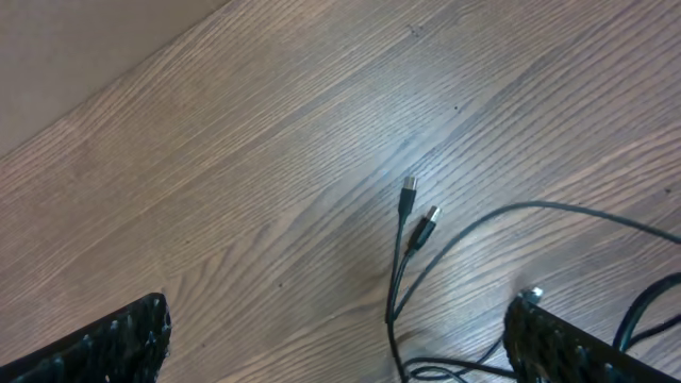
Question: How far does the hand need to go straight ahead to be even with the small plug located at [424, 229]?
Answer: 23.6 cm

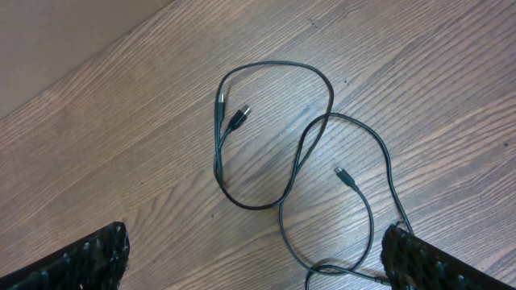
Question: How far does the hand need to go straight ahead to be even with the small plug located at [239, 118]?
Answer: 28.4 cm

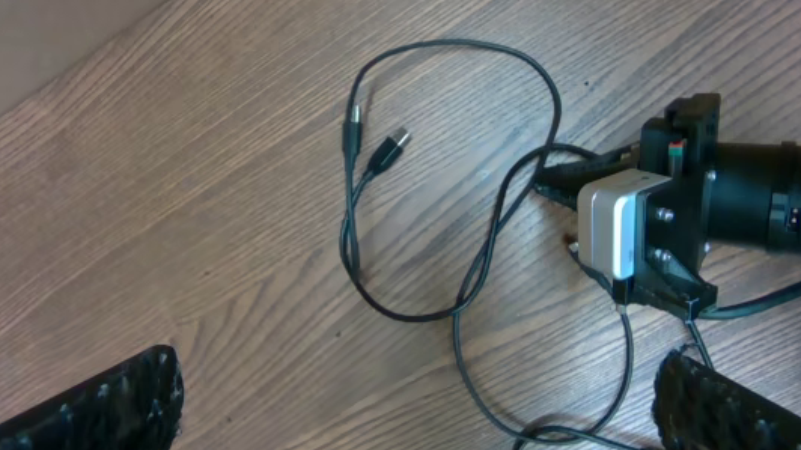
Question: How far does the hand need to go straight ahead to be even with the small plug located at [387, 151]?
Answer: 28.4 cm

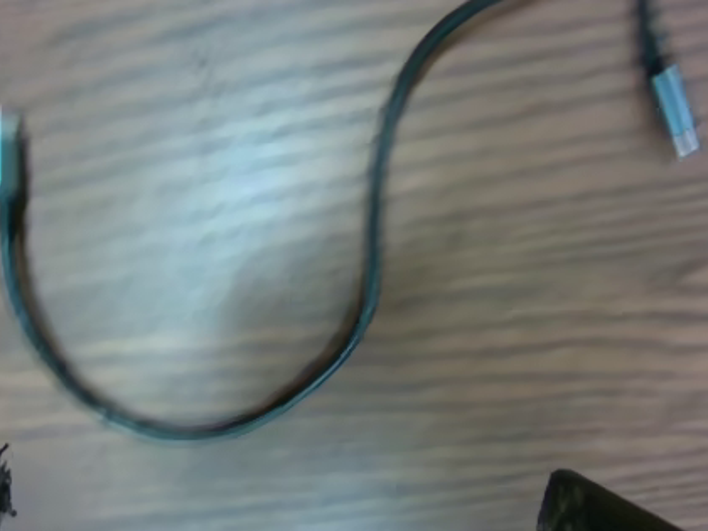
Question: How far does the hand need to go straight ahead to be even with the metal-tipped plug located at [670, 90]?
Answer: 12.2 cm

